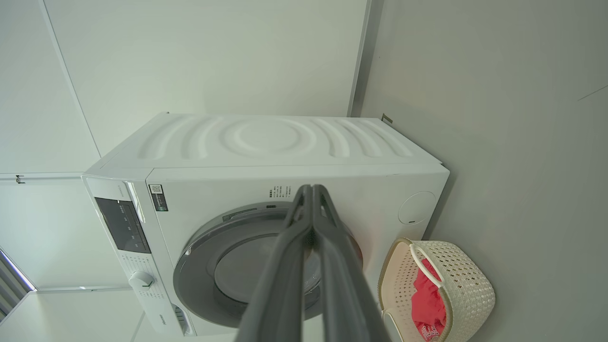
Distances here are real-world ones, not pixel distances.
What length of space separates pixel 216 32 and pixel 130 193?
668 mm

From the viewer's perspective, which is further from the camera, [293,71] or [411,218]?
[293,71]

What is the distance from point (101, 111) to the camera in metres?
0.919

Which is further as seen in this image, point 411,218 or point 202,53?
point 202,53

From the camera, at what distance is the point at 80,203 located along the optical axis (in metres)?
1.159

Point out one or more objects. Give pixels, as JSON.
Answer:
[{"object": "machine", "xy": [266, 147]}]

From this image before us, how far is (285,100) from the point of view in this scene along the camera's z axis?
3.207ft

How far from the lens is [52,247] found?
50.56 inches

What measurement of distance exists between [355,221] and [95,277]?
5.822 ft

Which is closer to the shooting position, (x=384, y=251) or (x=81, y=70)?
(x=384, y=251)

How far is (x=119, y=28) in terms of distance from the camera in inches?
30.55

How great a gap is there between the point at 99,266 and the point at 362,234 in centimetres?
166.9

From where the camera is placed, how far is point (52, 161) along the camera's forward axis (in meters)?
1.016

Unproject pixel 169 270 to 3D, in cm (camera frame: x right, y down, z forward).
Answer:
(-31.8, 19.5, 55.2)

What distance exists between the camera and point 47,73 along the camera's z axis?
2.724ft

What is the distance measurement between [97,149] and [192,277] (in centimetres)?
87.8

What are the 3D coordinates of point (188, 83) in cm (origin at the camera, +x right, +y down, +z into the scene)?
(-44.2, -40.9, 89.6)

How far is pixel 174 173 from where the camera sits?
1.491 ft
